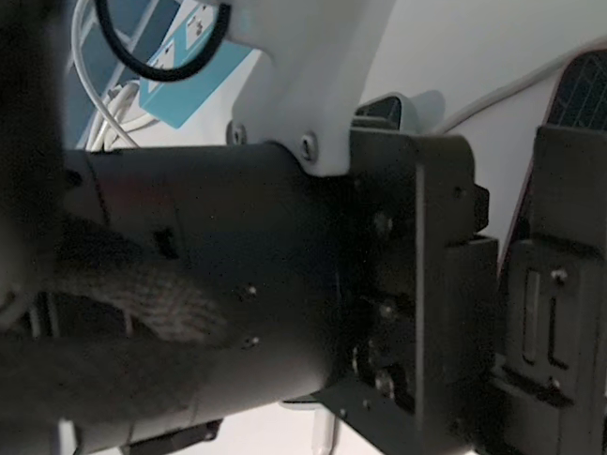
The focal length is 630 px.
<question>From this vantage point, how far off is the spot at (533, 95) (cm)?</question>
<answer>approx. 27.7 centimeters</answer>
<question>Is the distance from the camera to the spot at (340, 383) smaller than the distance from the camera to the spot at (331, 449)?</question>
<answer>yes</answer>
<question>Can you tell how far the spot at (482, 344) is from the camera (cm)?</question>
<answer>approx. 12.6 centimeters</answer>
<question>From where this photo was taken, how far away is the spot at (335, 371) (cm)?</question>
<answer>approx. 13.9 centimeters</answer>
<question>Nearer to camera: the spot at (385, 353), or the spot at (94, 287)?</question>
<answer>the spot at (94, 287)</answer>
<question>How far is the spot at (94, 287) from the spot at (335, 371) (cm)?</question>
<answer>approx. 5.7 centimeters</answer>
